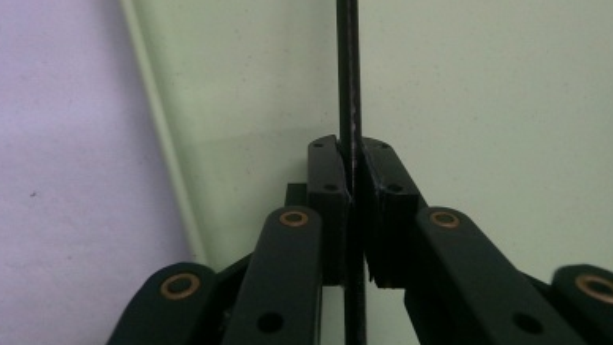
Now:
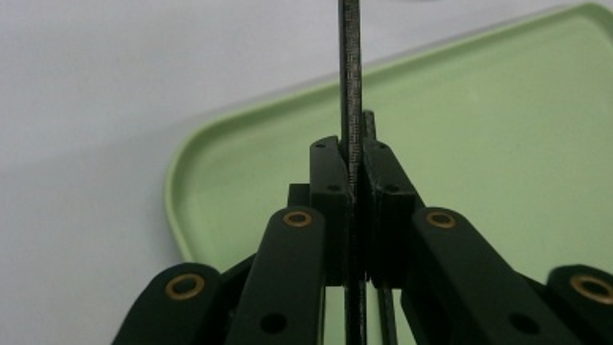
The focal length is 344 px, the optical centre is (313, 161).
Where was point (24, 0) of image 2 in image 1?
out of view
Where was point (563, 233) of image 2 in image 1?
[594, 87]
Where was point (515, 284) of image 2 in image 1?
on the gripper
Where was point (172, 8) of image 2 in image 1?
out of view
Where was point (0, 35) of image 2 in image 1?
out of view
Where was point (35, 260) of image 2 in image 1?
out of view
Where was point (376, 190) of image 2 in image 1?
on the gripper
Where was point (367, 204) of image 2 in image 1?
on the gripper
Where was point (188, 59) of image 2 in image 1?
out of view
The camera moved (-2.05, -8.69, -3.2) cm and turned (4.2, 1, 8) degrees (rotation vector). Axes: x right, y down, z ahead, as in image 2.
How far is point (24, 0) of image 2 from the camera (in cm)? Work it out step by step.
Same point in image 1: out of view, so can't triangulate
Depth by eye ≈ 14.7 cm
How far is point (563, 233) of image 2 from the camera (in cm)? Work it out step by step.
Same point in image 1: (594, 87)
Lens distortion: small
Corrected for the turn = (594, 87) rotated by (-4.2, -1, -8) degrees = (569, 77)
Shift in y = 77 - 233 = -156 px
Pixels from centre = 77 - 161 = -84 px
Depth = (focal length × move down - pixels from centre × move ahead) / shift = (344 × (-8.69) - (-84) × (-3.2)) / (-156) = (-2989.36 - 268.8) / (-156) = -3258.16 / (-156) = 20.9 cm
